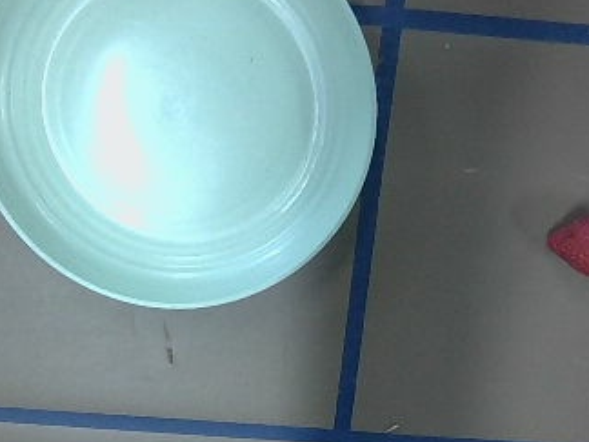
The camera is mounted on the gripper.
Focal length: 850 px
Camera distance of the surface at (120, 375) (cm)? Roughly 48.0 cm.
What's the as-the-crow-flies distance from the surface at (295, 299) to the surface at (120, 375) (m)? About 0.110 m apart.
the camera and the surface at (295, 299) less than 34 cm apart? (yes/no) no
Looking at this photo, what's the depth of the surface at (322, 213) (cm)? That's 43.5 cm.
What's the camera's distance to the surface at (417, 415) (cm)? Its depth is about 48.9 cm.
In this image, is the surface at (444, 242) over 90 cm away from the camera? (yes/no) no
